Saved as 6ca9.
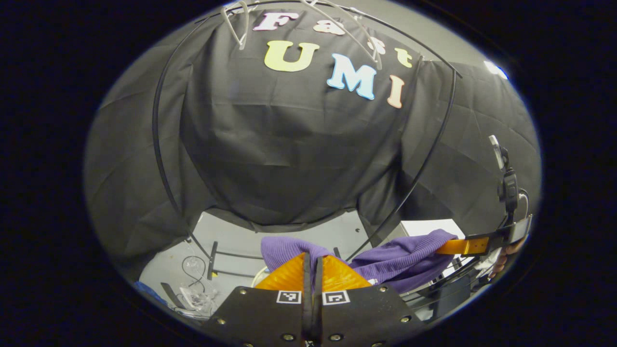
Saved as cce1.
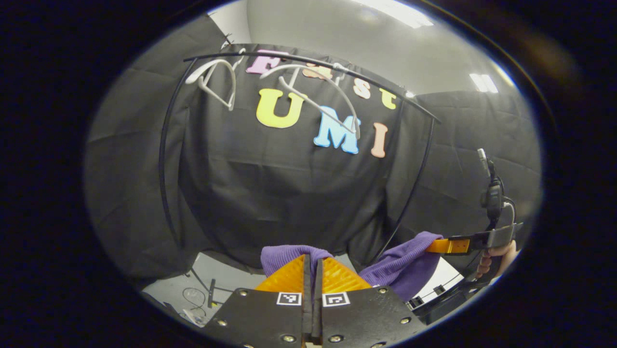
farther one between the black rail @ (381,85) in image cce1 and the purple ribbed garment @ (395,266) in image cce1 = The black rail
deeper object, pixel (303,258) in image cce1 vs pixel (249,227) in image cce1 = Pixel (249,227) in image cce1
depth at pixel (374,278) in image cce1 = 14.2 cm
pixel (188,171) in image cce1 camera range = 80.9 cm
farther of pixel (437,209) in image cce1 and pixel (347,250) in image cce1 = Pixel (347,250) in image cce1
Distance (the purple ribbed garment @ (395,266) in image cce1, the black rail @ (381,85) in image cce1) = 51.8 cm
